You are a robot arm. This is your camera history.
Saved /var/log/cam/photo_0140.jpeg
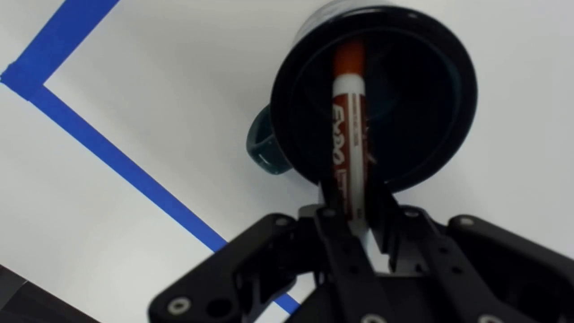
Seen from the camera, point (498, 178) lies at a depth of 11 inches.
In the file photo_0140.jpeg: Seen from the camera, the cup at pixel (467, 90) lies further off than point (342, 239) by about 2 inches.
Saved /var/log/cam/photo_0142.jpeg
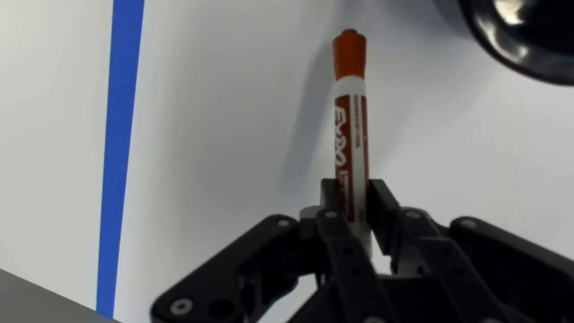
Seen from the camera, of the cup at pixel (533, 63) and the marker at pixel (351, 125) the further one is the marker.
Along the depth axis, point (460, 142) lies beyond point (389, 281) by 5 inches.
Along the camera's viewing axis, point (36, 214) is 14 inches out.
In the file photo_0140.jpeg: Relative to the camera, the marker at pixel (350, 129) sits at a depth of 7 inches.
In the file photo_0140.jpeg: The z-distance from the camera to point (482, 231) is 5 inches.
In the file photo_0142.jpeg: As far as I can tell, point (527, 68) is 5 inches from the camera.
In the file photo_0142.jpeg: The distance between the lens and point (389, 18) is 8 inches.
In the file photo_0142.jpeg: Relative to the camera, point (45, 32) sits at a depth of 10 inches.
